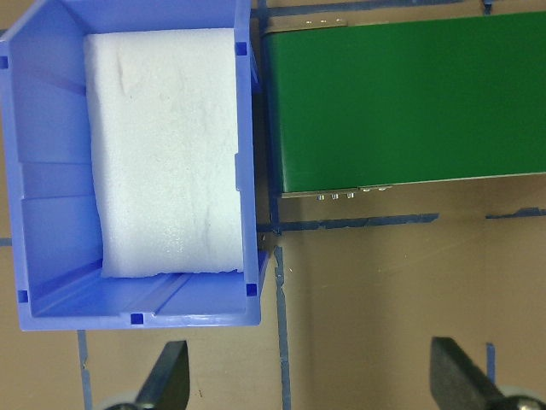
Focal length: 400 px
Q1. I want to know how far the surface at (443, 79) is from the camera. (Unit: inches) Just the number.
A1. 15.2

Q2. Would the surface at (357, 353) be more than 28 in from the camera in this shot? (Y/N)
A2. N

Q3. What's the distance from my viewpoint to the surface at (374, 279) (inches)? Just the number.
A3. 18.4

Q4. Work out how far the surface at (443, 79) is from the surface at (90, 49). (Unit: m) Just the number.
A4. 0.367

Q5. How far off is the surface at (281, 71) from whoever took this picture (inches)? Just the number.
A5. 15.3

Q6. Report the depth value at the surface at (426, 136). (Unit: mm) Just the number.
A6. 391

